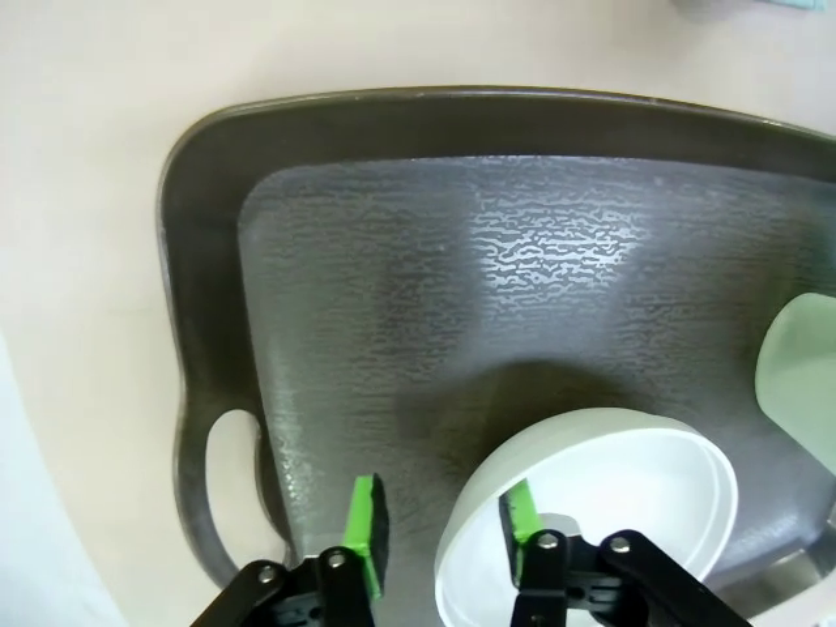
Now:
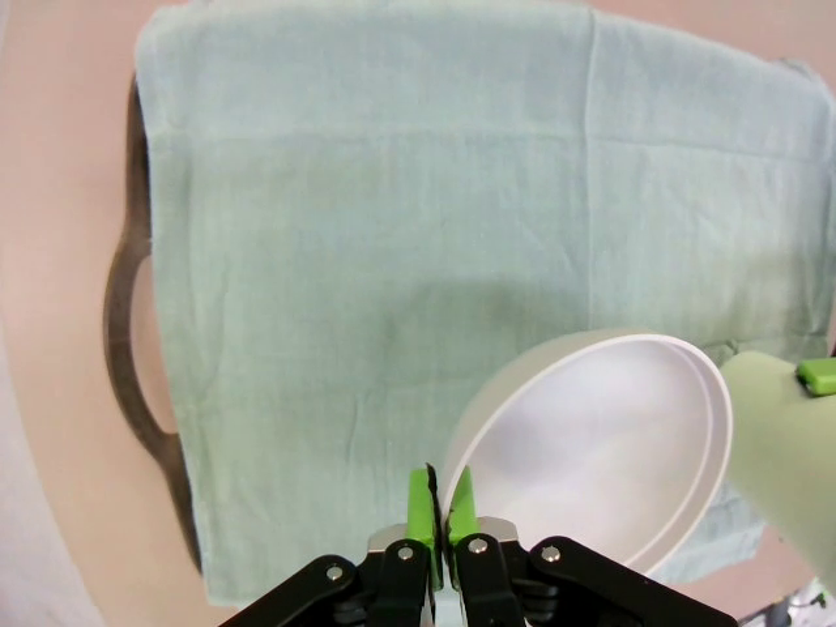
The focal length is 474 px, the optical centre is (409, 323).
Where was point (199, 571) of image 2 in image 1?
out of view
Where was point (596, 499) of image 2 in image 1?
out of view
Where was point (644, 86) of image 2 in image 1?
[788, 194]
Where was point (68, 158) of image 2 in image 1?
[96, 290]
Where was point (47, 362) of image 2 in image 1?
[109, 506]
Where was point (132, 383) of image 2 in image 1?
[213, 532]
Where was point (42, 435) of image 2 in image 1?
[112, 565]
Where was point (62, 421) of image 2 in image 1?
[133, 556]
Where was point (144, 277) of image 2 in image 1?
[217, 435]
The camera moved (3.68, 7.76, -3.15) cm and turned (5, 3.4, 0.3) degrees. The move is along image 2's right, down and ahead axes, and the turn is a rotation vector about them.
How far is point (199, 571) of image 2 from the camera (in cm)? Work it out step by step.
In image 1: out of view, so can't triangulate
Depth ≈ 22.5 cm
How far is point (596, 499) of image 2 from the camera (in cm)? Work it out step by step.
In image 1: out of view, so can't triangulate
Depth ≈ 17.7 cm
